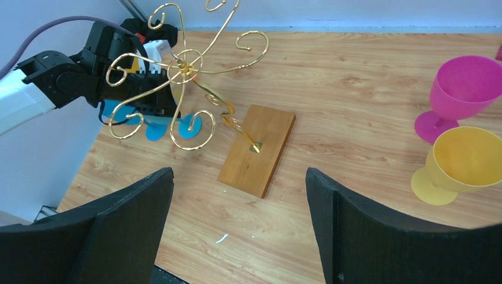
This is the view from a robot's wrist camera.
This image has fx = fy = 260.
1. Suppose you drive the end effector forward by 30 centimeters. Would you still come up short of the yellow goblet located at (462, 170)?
no
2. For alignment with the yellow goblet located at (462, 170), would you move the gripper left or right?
right
